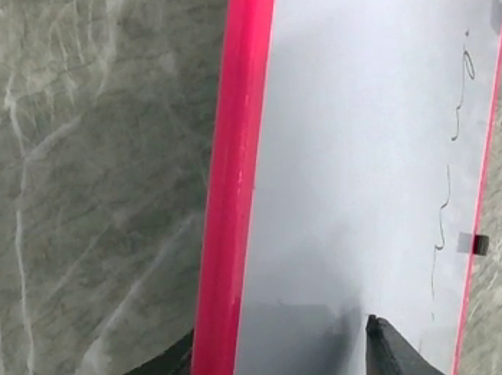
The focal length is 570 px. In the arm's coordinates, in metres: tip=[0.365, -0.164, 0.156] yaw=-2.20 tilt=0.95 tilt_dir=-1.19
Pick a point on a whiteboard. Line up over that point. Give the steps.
Whiteboard: at (387, 35)
Going straight down, the gripper lands at: (300, 327)
Offset right in the image ≈ 0.014 m
Offset up in the image ≈ 0.074 m
Image right, in the arm's axes = (cos(yaw), sin(yaw)) = (cos(-2.20), sin(-2.20)) = (-0.589, -0.808)
Image up, in the arm's axes = (-sin(yaw), cos(yaw)) = (0.808, -0.589)
Move = offset right × image right + offset up × image up = 0.014 × (-0.589, -0.808) + 0.074 × (0.808, -0.589) = (0.052, -0.055) m
Goal = tip + move = (0.365, -0.164) + (0.052, -0.055) = (0.417, -0.219) m
Distance to move = √(0.052² + (-0.055)²) = 0.076 m
Lined up before moving (within 0.02 m)? 0.076 ≥ 0.02, so no
